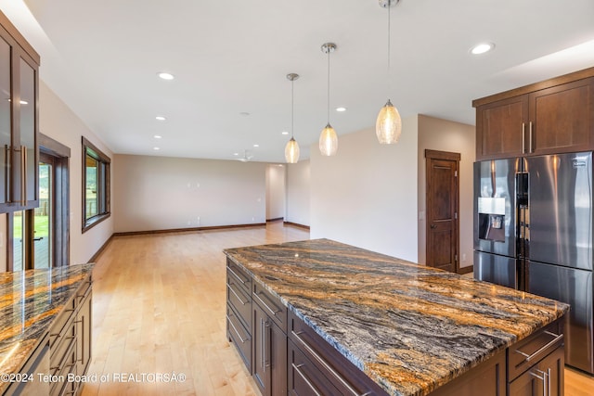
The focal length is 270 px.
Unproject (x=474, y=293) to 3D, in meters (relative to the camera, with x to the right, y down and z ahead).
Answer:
(0.96, 0.52, 1.47)

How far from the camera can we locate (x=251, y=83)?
9.63ft

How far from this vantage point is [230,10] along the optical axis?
1.78m

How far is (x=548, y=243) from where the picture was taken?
239 cm

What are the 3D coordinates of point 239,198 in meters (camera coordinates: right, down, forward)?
(-2.17, 0.04, 10.32)

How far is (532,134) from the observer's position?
254cm

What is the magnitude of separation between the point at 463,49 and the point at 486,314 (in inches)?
82.6

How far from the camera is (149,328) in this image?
2.89m

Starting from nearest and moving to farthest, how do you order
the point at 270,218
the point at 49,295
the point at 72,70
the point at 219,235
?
the point at 49,295, the point at 72,70, the point at 219,235, the point at 270,218

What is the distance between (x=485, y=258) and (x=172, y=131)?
17.6ft

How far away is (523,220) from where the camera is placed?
2.58 metres

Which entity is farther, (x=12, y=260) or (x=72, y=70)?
(x=72, y=70)

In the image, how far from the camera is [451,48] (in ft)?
7.30

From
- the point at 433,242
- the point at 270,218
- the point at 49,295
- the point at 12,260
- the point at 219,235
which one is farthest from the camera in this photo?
the point at 270,218

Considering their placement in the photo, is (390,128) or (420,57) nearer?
(390,128)

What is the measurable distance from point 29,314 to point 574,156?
12.4 ft

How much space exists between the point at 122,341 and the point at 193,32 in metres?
2.85

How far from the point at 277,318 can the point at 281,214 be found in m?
11.6

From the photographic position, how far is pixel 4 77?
1516 millimetres

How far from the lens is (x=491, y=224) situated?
287 centimetres

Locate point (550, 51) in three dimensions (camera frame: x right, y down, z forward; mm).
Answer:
(2130, -1230, 2273)

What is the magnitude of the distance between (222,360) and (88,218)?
4.89m

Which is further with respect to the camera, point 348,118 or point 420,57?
point 348,118
